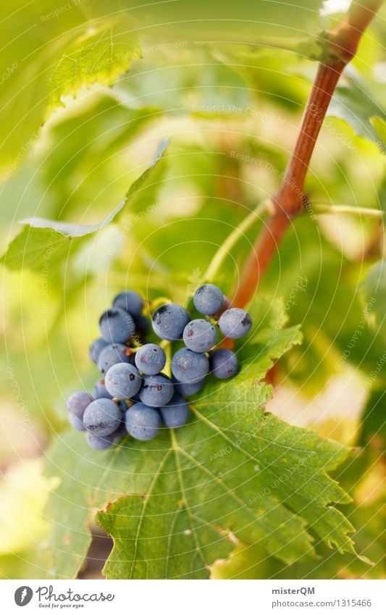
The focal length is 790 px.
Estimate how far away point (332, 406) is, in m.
0.353
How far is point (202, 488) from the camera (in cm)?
28.8
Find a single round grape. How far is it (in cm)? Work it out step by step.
Pixel: (102, 417)
Endpoints: (87, 430), (116, 404)
Size in pixels = sqrt((116 - 87)**2 + (430 - 404)**2) = 39 px
Physical size ~ 1.3 cm
Distance from the camera = focal length * physical size / size in pixels = 790 * 1.3 / 39 = 26.3 cm
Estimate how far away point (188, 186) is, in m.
0.370
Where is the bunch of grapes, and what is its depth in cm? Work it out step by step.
Pixel: (147, 368)
Endpoints: (76, 429), (229, 301)
Size in pixels = sqrt((229 - 76)**2 + (429 - 301)**2) = 199 px
Physical size ~ 6.7 cm
Distance from the camera = focal length * physical size / size in pixels = 790 * 6.7 / 199 = 26.6 cm
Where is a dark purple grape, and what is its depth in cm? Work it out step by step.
Pixel: (116, 325)
Endpoints: (103, 311), (129, 338)
Size in pixels = sqrt((129 - 103)**2 + (338 - 311)**2) = 37 px
Physical size ~ 1.3 cm
Distance from the camera = focal length * physical size / size in pixels = 790 * 1.3 / 37 = 27.8 cm
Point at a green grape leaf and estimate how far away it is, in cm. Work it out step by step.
Pixel: (201, 482)
Endpoints: (47, 543), (332, 441)
Size in pixels = sqrt((332 - 47)**2 + (543 - 441)**2) = 303 px
Physical size ~ 11.0 cm
Distance from the camera = focal length * physical size / size in pixels = 790 * 11.0 / 303 = 28.7 cm
